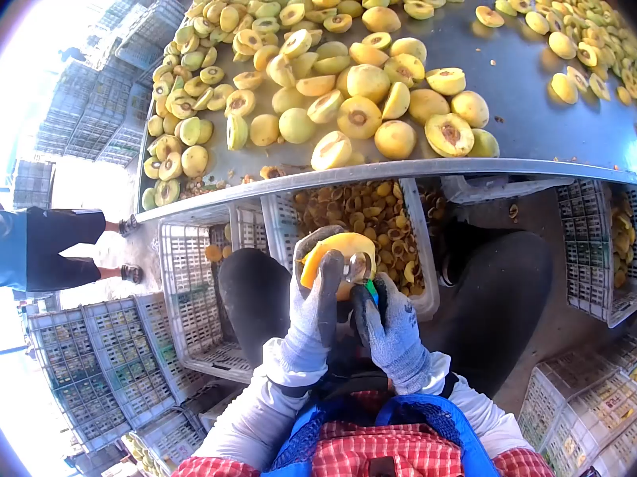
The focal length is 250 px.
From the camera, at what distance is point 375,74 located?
0.31 m

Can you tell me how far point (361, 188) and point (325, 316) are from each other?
0.46m

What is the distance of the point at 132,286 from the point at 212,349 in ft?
2.77

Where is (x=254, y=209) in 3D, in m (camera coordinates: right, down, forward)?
(-0.193, -0.090, 0.719)

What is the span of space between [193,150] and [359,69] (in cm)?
36.7

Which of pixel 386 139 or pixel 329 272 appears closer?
pixel 329 272

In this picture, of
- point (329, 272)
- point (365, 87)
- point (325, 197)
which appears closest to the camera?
point (329, 272)

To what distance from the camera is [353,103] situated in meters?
0.33

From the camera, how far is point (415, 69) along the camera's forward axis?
0.32 m

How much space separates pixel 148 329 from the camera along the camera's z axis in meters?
0.76

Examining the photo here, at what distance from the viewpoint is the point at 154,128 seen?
0.49m

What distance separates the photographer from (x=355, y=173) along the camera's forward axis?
1.066 feet

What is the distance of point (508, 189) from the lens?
39.8 centimetres

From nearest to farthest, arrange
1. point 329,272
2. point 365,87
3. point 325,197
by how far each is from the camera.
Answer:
point 329,272
point 365,87
point 325,197

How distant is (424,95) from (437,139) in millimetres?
85

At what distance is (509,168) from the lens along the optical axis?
25.9 cm

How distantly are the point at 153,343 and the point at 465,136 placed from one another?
3.777 feet

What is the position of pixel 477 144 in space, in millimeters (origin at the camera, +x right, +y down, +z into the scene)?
(235, -144, 289)

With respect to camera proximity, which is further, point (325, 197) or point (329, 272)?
point (325, 197)

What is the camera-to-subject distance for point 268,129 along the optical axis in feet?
1.32

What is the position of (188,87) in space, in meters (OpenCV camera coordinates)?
(-0.329, -0.380, 0.461)

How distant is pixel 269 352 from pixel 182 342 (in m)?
0.66
